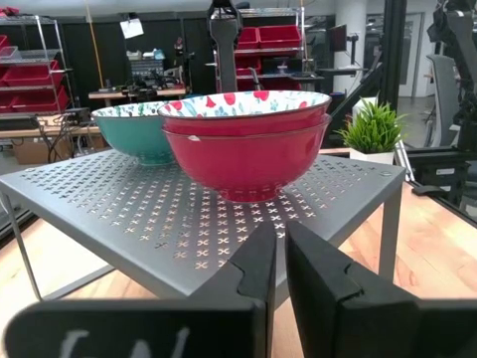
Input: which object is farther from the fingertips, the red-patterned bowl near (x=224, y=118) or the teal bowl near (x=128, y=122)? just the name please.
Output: the teal bowl
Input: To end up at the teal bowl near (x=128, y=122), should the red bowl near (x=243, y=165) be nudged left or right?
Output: left
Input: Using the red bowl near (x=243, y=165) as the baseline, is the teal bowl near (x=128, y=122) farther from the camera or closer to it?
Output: farther
